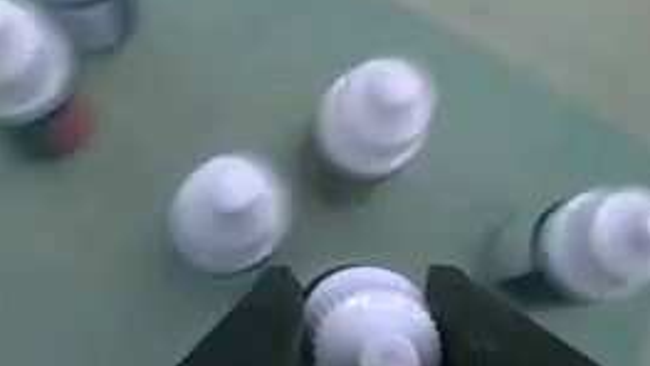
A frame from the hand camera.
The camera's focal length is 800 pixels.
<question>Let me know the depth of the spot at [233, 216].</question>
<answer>approximately 12.2 centimeters</answer>
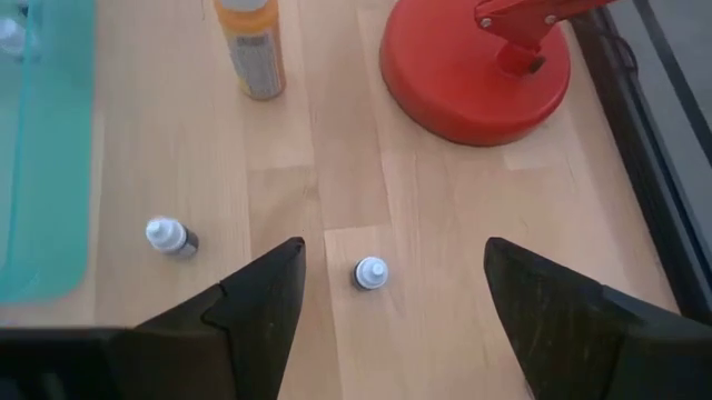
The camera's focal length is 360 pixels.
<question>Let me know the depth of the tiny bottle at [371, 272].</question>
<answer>approximately 20.4 centimeters</answer>
